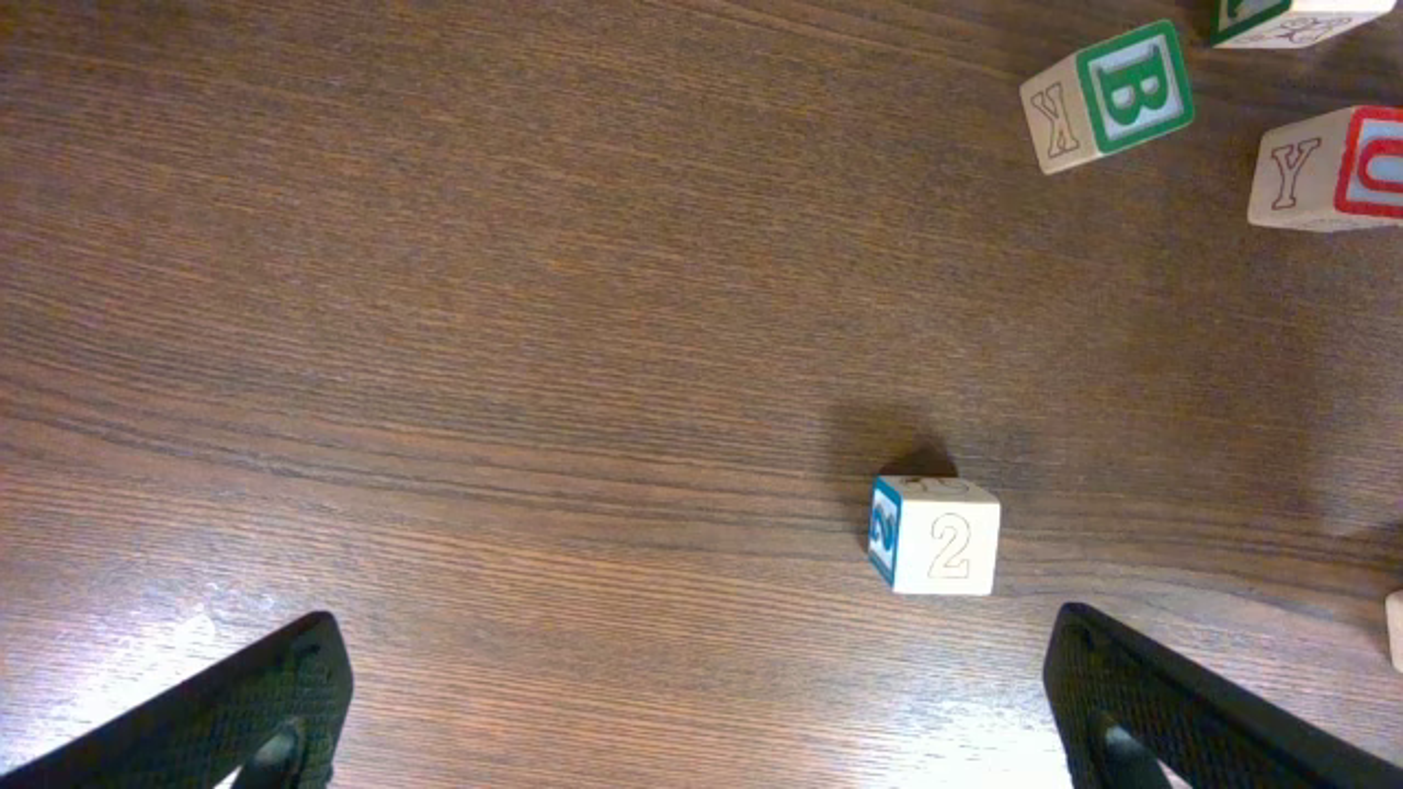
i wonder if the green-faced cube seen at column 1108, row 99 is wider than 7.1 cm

No

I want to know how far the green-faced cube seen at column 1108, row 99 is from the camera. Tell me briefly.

Looks like 19.8 cm.

